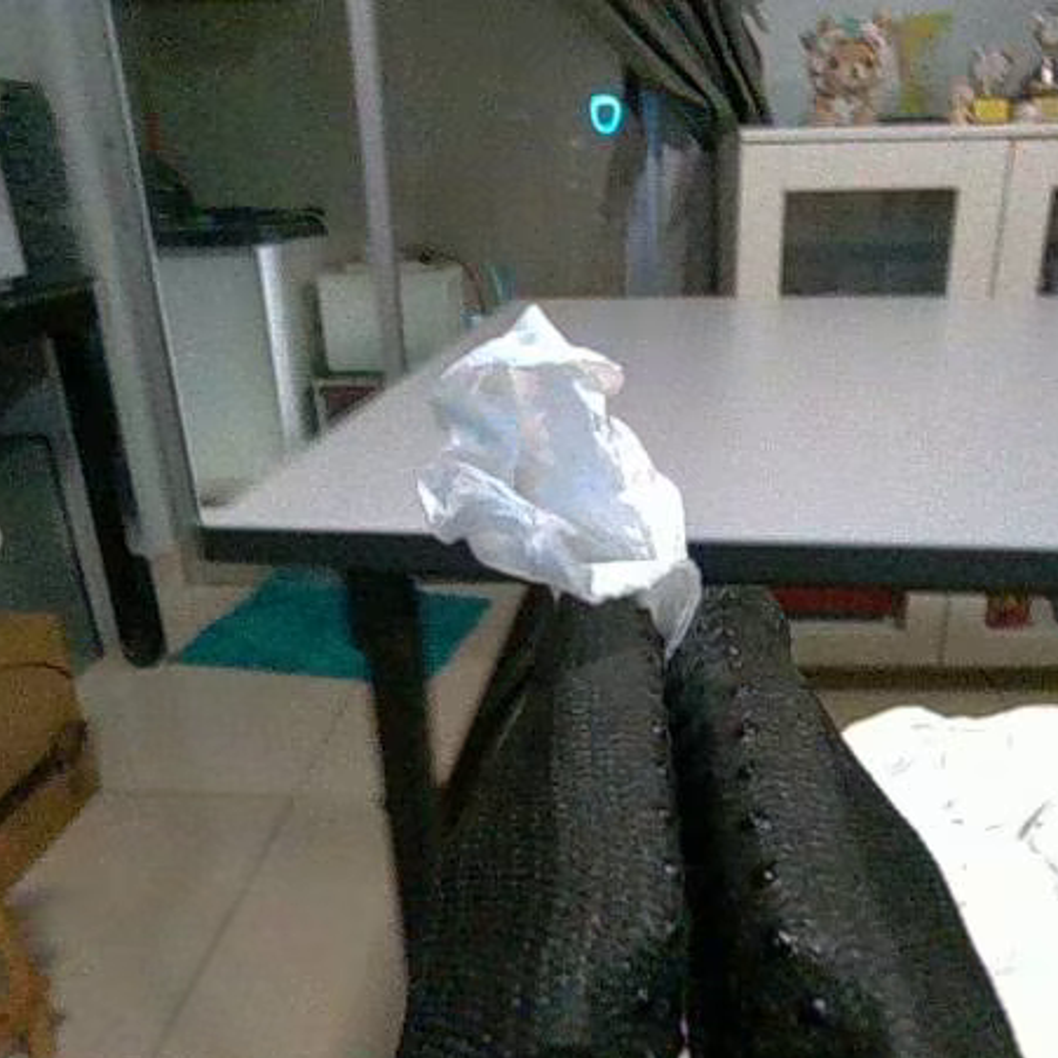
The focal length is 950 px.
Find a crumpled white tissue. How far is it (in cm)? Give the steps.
Position in the image: (545, 468)
Endpoints: (433, 396), (683, 521)
Size in pixels = √((683 - 433)² + (521 - 396)²) = 280 px
Actual size ≈ 2.7 cm
Depth = focal length × actual size / size in pixels = 950 × 2.7 / 280 = 9.2 cm
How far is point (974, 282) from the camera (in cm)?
129.2
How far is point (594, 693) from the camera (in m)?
0.070
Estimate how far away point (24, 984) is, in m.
0.897
